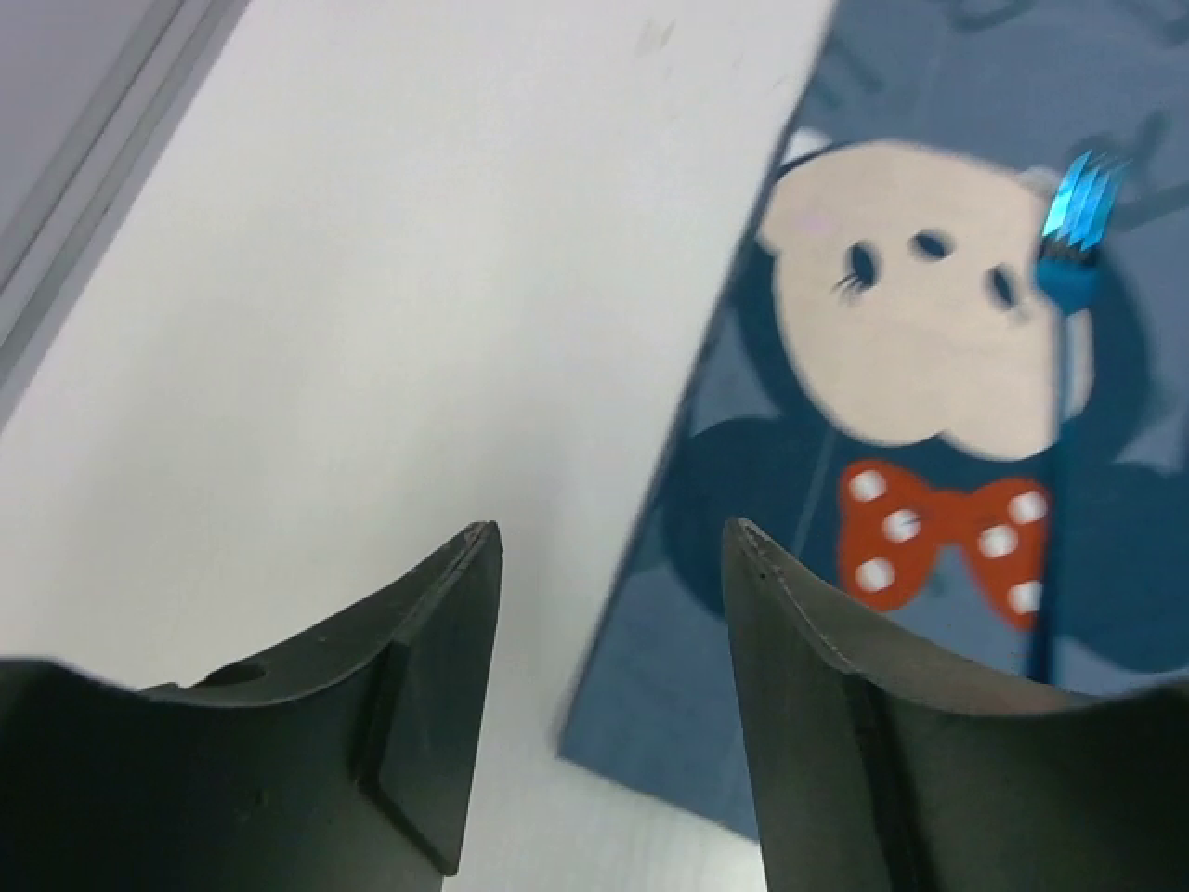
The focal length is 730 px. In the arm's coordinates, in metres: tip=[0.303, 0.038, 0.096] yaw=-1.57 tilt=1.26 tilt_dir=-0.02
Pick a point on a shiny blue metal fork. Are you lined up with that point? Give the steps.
Shiny blue metal fork: pixel (1067, 274)
Where the gripper would land if it went straight down: (589, 610)
Gap right in the image ~ 0.185 m
Gap up in the image ~ 0.132 m
Image right, in the arm's axes = (cos(yaw), sin(yaw)) = (cos(-1.57), sin(-1.57)) = (0.001, -1.000)
Image up, in the arm's axes = (-sin(yaw), cos(yaw)) = (1.000, 0.001)
Move = gap right * image right + gap up * image up = 0.185 * (0.001, -1.000) + 0.132 * (1.000, 0.001) = (0.132, -0.185) m
Goal = tip + move = (0.303, 0.038) + (0.132, -0.185) = (0.435, -0.147) m
Distance to move = sqrt(0.132**2 + (-0.185)**2) = 0.227 m
Lined up (within 0.02 m)? 0.227 >= 0.02, so no
